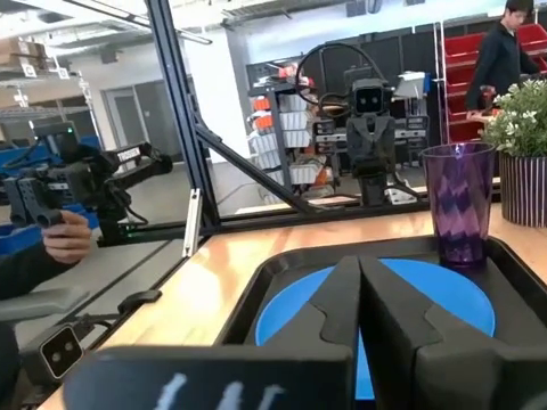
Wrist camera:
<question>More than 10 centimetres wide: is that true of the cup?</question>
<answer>no</answer>
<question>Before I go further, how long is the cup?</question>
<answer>about 16.4 centimetres</answer>
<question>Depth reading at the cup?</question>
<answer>about 44.6 centimetres</answer>
